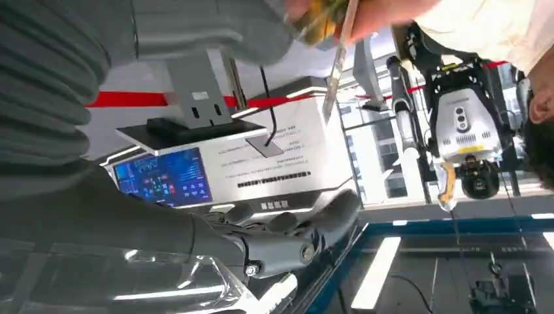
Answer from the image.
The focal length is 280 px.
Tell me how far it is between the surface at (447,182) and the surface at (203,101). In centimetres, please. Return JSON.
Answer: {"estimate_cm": 140}
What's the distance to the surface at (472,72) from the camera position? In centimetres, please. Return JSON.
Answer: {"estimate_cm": 152}
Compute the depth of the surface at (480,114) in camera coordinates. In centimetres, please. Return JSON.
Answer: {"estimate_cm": 142}
